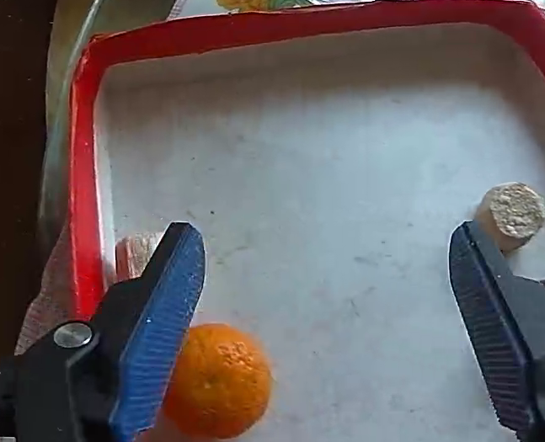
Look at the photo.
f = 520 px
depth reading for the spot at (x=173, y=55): 0.195 m
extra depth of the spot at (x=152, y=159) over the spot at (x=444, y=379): 0.026 m
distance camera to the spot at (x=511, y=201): 0.173 m
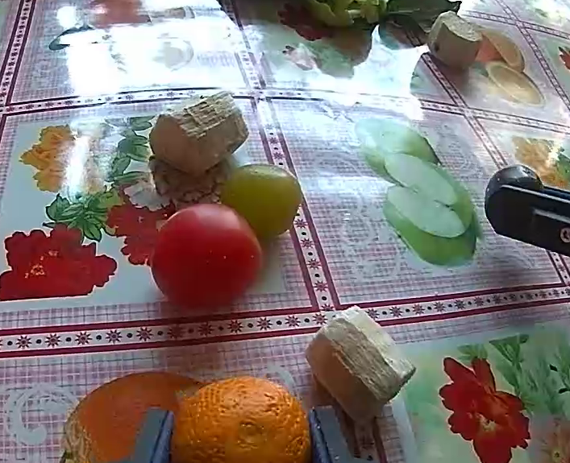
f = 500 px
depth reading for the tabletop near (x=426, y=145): 0.238 m
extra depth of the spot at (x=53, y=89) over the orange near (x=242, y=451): 0.117 m
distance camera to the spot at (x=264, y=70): 0.250 m
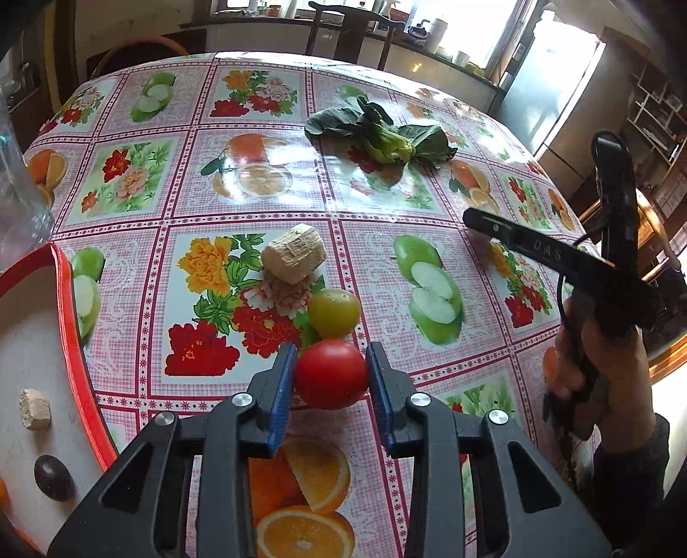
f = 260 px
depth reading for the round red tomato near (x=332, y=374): 0.101 m
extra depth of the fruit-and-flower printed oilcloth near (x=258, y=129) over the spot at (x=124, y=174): 0.053 m
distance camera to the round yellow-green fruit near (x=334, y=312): 0.131 m
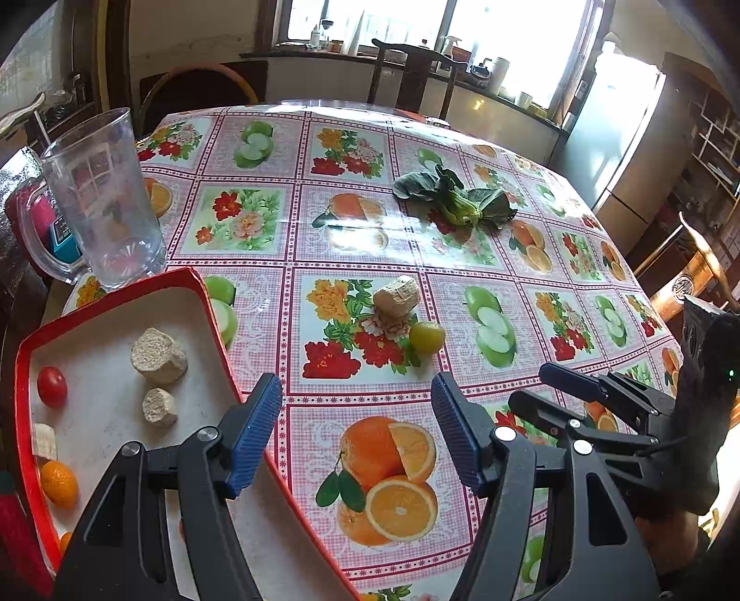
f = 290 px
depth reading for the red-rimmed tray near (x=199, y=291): 0.188 m
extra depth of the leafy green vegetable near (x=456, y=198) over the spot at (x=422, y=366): 0.102 m
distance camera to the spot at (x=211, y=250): 0.243 m
